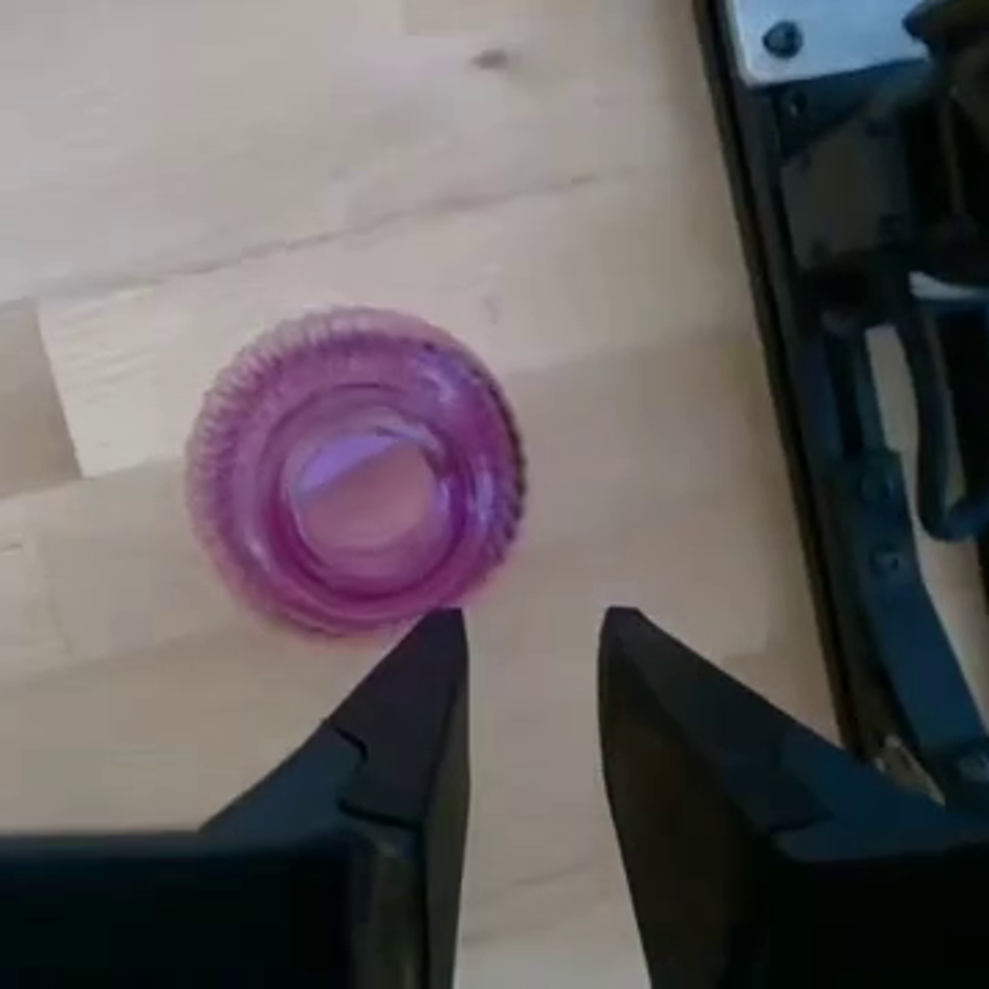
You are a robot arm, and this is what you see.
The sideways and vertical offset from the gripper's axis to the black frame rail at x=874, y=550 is 10.2 centimeters to the right and 4.3 centimeters down.
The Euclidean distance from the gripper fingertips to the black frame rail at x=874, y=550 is 16.5 centimeters.
